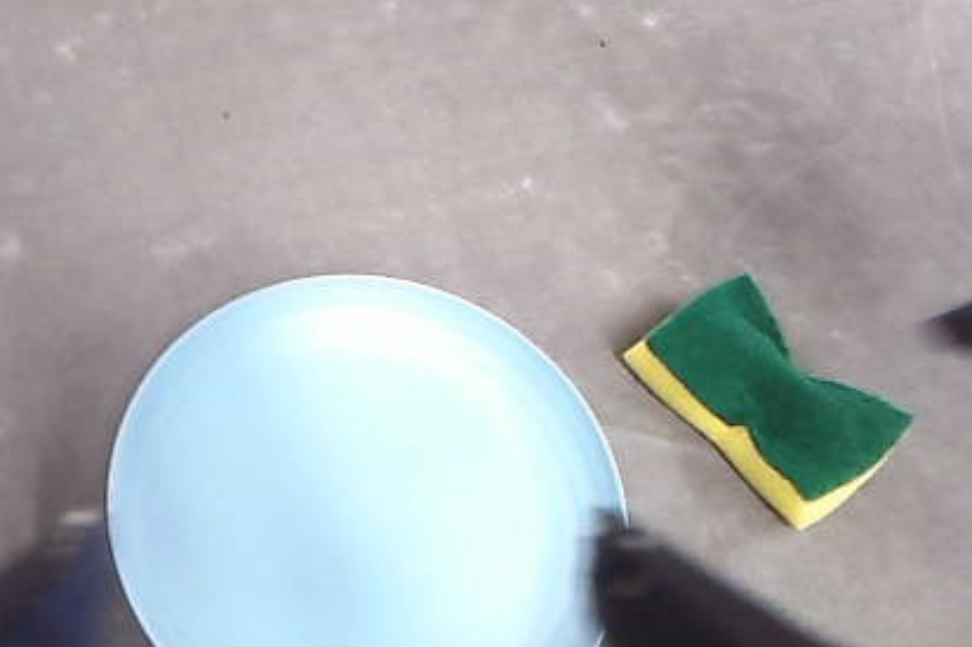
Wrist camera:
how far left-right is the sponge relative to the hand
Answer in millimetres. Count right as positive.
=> 193
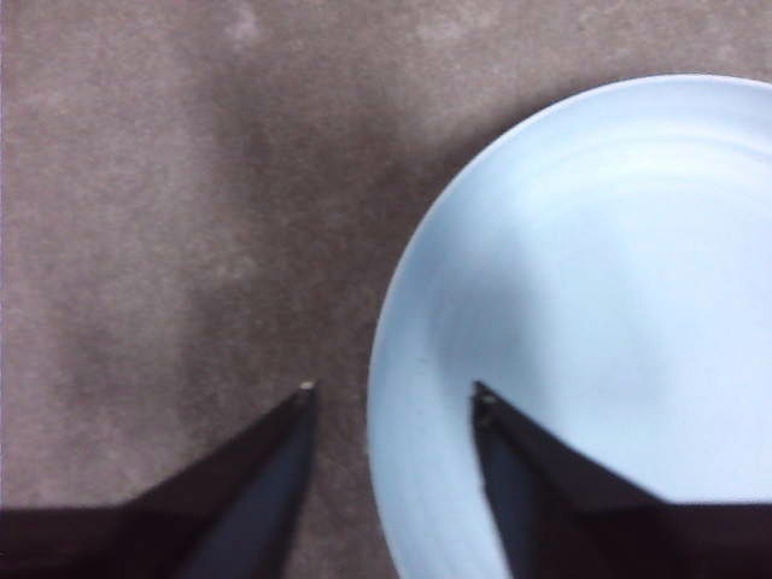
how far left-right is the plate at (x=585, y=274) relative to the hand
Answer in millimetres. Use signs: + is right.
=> 64
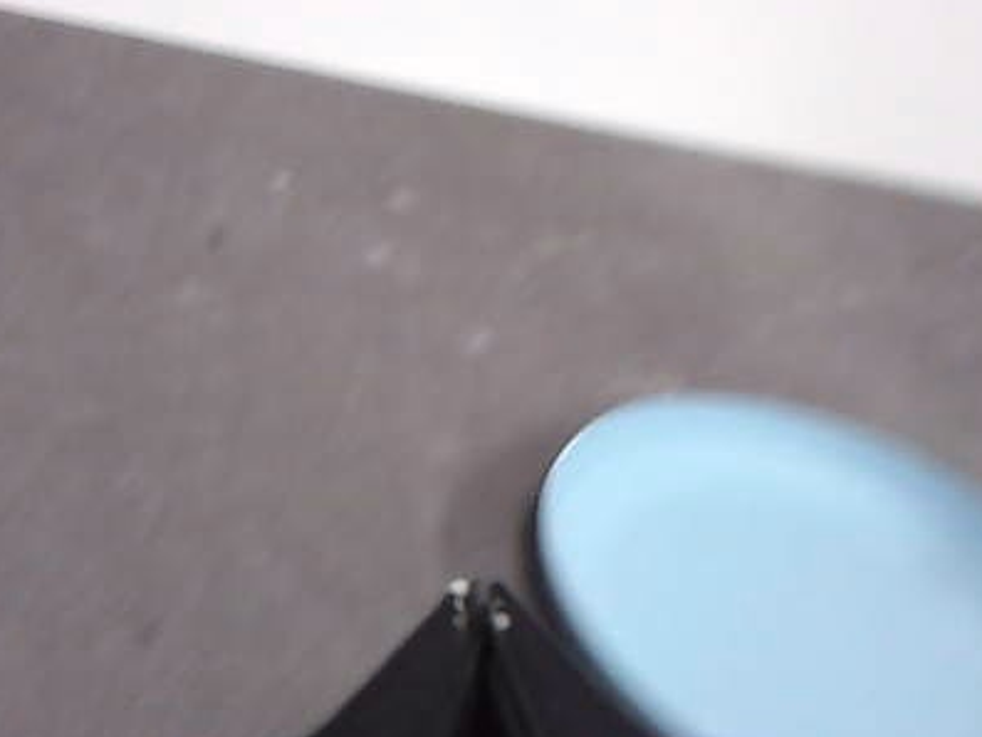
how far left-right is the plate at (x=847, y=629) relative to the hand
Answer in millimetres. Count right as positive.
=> 124
